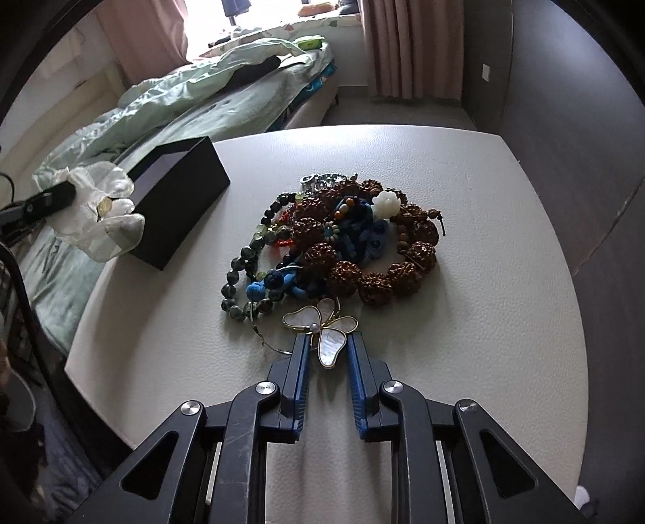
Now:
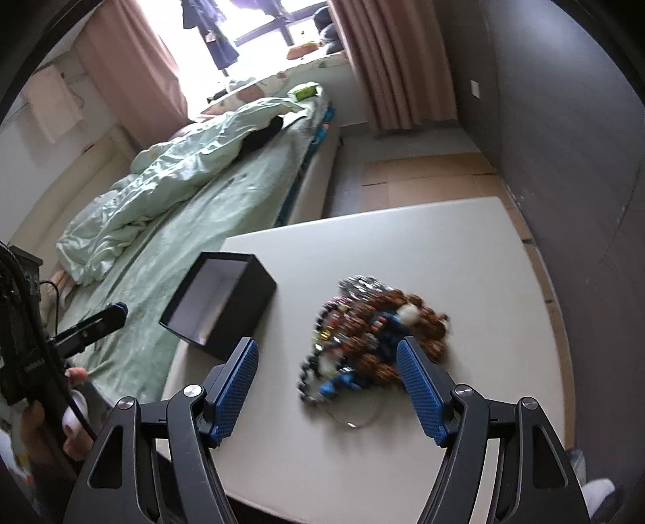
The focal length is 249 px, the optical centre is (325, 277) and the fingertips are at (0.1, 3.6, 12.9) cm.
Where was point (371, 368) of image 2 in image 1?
[325, 266]
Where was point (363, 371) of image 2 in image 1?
[313, 270]
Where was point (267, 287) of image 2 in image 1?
[216, 182]
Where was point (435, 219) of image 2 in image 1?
[428, 136]
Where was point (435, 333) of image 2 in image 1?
[422, 235]
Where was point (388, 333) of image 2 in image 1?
[356, 224]
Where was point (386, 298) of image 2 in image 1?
[359, 187]
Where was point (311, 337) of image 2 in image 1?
[254, 232]
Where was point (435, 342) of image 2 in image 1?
[422, 244]
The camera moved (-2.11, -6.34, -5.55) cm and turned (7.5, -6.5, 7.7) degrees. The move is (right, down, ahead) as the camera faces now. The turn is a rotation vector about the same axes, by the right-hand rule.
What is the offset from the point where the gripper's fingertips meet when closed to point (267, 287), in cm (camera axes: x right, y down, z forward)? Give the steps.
Same point in image 1: (216, 182)
Lens distortion: too large to triangulate
Depth ≈ 28.7 cm
Right of the camera ≈ -6.9 cm
Down from the camera ≈ 1.2 cm
From the fingertips = (right, down, depth) - fingertips = (-6.9, 1.2, 28.7) - (0.1, 3.6, 12.9) = (-7.0, -2.4, 15.8) cm
Would the fingertips close on that exact spot? no
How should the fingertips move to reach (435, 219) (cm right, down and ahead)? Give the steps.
Same point in image 1: (428, 136)
Lens distortion: too large to triangulate
Depth ≈ 28.0 cm
Right of the camera ≈ 13.6 cm
Down from the camera ≈ -7.3 cm
From the fingertips = (right, down, depth) - fingertips = (13.6, -7.3, 28.0) - (0.1, 3.6, 12.9) = (13.5, -10.9, 15.1) cm
Would the fingertips close on that exact spot? no
